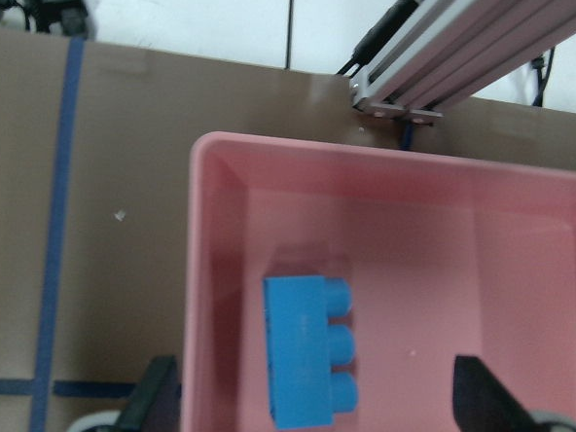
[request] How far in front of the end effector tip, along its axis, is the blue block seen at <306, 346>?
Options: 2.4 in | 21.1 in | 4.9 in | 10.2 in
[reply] 4.9 in
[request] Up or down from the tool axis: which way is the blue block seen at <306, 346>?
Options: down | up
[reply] down
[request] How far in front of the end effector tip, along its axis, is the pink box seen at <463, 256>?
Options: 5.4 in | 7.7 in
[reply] 7.7 in
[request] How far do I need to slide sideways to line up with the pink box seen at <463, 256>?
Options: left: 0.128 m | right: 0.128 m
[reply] right: 0.128 m
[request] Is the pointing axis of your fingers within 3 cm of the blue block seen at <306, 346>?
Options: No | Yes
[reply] No
